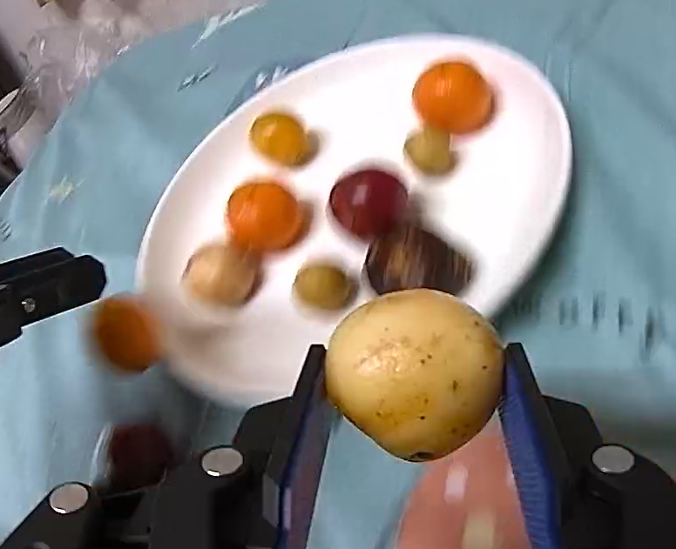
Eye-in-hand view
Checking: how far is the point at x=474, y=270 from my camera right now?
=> 240 millimeters
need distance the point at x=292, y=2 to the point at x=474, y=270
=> 433 millimeters
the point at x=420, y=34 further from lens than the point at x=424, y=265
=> Yes
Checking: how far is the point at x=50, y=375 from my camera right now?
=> 348 millimeters
